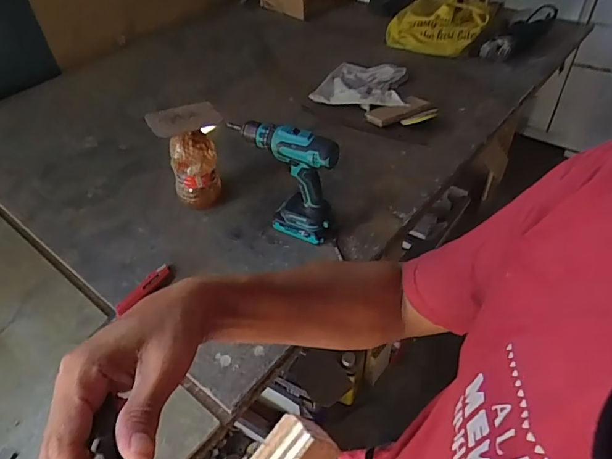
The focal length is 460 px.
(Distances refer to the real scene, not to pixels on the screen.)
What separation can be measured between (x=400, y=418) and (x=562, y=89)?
148.1 cm

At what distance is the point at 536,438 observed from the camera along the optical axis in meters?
0.246

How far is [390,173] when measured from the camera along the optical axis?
1.050 m

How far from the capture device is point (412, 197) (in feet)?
3.244

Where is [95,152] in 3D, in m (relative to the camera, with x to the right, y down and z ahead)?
(-0.531, -0.195, 1.151)

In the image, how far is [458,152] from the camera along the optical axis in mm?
1084

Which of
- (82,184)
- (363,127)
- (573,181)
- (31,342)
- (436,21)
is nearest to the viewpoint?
(573,181)

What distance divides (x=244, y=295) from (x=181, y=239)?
570 mm

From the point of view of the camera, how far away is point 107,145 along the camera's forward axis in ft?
3.907

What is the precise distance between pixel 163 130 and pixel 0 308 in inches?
16.93

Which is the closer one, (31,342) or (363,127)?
(31,342)

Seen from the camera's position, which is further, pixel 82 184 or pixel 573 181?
pixel 82 184

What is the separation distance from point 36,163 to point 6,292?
0.416 m

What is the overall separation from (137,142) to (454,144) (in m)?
0.906

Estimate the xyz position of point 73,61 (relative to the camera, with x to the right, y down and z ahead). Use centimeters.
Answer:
(-74.6, -54.0, 146.7)

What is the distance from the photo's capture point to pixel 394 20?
1.469 meters

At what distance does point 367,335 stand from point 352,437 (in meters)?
1.087

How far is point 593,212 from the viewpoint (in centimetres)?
27.4

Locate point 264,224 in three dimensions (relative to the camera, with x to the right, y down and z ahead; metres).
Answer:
(-0.088, -0.010, 0.962)

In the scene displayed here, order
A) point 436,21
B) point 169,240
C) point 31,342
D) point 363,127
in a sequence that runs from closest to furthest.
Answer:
point 31,342 < point 169,240 < point 363,127 < point 436,21

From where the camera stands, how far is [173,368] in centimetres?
27.9

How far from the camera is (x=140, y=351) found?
11.12 inches

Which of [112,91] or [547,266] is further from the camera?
[112,91]
